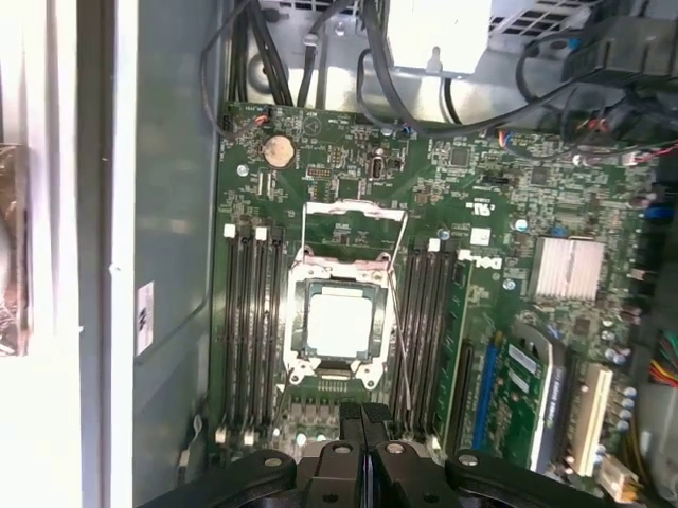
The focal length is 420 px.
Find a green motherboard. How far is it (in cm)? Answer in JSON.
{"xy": [479, 205], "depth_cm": 29.7}
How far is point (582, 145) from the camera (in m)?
0.29
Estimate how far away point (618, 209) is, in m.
0.30
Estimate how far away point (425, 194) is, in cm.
29.3
